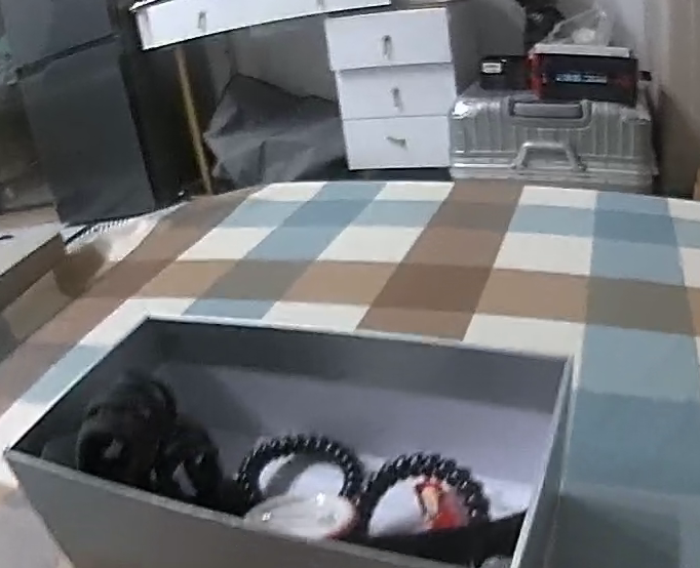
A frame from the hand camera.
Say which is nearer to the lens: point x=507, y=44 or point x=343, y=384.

Point x=343, y=384.

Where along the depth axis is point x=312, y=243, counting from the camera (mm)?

488 mm.

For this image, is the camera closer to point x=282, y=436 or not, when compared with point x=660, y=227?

Yes.

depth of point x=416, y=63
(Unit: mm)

1628 mm.

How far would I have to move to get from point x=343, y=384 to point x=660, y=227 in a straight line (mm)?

324 mm.

